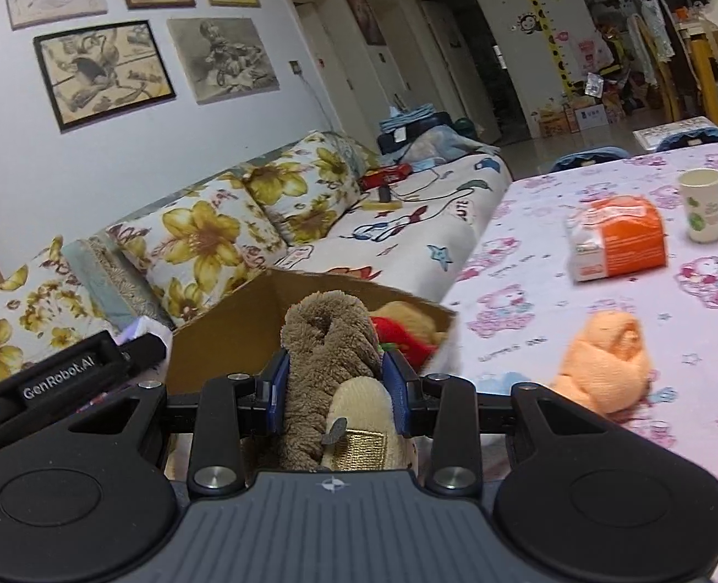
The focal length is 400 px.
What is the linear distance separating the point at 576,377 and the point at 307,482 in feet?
0.607

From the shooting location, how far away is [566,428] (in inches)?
3.12

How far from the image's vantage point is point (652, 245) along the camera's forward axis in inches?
11.38

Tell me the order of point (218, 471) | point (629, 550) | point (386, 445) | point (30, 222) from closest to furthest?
point (629, 550)
point (218, 471)
point (386, 445)
point (30, 222)

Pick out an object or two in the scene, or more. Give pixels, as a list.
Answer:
- orange towel [605,360]
- brown plush toy [327,351]

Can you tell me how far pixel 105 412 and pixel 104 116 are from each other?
4.515ft

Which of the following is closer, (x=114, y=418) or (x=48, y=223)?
(x=114, y=418)

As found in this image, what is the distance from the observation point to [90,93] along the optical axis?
1014 millimetres

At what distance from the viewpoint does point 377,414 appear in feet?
0.370

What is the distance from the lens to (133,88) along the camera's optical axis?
3.826ft

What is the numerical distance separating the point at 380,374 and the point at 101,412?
3.19 inches

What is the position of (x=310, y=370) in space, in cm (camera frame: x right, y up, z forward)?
(-1.5, -2.4, 12.3)

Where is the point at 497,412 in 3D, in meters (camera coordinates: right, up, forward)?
(0.032, -0.028, 0.089)

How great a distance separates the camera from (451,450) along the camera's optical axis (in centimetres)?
6.9

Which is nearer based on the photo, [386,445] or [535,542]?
[535,542]

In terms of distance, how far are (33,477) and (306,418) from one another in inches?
3.01

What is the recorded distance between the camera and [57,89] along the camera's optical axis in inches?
35.68

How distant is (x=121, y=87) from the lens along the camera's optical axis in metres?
1.120
